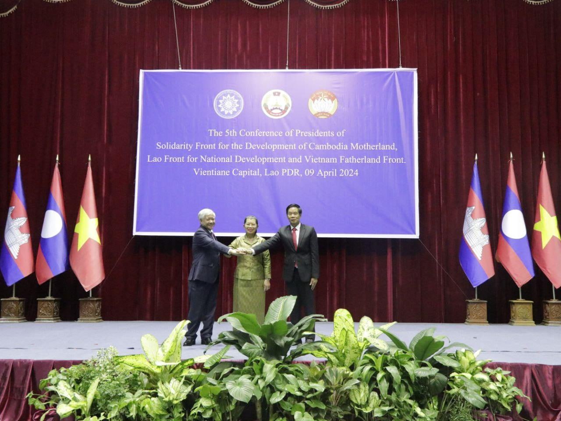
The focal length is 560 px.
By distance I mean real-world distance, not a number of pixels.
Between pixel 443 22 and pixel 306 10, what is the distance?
147 cm

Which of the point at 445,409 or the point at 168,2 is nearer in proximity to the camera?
the point at 445,409

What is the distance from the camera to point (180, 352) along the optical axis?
2.90 m

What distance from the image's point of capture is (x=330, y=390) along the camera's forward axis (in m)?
2.72

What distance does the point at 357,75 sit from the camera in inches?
229

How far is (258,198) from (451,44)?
8.64ft

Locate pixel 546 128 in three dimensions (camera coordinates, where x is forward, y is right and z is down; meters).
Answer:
(5.90, 2.80, -0.87)

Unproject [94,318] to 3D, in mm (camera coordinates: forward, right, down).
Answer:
(5578, -1844, 1075)

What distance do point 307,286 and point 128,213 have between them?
2660mm

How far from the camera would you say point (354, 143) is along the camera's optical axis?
5734mm

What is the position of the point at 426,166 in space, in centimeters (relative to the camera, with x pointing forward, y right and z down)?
(589, 153, -46)

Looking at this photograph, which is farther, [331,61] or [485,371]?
[331,61]

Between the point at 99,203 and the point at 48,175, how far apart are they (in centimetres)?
66

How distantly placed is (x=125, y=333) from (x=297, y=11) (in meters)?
3.79

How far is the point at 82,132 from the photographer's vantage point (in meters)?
6.04

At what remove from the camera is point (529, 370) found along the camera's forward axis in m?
3.06

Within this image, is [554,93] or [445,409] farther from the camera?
[554,93]

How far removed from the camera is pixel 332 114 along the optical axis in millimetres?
5785

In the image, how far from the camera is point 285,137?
19.0 feet

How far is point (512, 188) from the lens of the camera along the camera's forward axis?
18.1ft

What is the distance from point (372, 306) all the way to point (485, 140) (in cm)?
211
